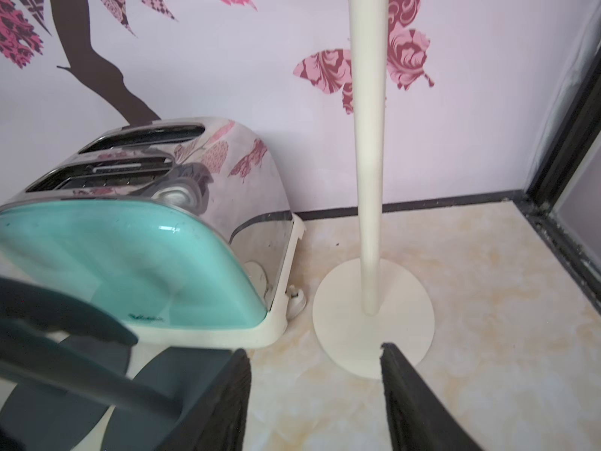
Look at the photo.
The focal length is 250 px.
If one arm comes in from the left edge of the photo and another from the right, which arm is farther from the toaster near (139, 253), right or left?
right
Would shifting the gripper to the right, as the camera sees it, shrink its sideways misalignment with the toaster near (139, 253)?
no
